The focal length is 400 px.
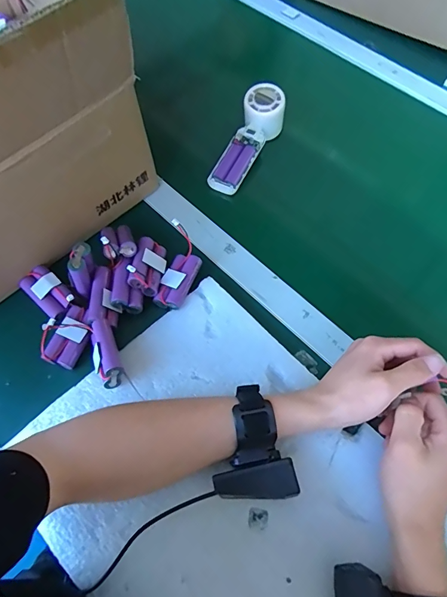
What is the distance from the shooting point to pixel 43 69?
29.9 centimetres

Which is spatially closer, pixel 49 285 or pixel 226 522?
pixel 226 522

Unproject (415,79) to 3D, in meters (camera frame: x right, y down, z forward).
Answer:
(0.308, -0.351, 0.638)

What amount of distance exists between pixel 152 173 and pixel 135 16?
1411 mm

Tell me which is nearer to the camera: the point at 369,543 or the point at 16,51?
the point at 16,51

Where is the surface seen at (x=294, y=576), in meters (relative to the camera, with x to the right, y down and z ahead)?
(0.060, 0.235, 0.338)

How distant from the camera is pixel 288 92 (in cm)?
90.6

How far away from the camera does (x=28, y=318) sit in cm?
45.0

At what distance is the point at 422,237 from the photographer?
61.5 cm

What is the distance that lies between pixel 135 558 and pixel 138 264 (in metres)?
0.282

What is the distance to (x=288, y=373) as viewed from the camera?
0.414 metres

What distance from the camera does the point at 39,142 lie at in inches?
13.86

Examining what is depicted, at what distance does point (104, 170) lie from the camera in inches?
17.26

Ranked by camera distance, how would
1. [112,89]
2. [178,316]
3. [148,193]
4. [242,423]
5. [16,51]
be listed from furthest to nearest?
[148,193] > [178,316] > [112,89] > [242,423] > [16,51]

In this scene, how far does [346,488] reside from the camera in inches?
14.42

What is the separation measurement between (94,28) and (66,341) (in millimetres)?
288

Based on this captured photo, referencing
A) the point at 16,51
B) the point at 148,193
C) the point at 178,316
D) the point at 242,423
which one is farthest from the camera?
the point at 148,193

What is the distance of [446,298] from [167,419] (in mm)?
475

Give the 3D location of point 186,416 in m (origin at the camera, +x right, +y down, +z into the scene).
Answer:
(-0.031, 0.099, 0.335)

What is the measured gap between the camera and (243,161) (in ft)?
1.779

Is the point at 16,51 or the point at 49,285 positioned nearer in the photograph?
the point at 16,51

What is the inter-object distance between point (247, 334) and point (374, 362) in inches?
5.39

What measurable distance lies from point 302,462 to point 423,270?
1.262 feet
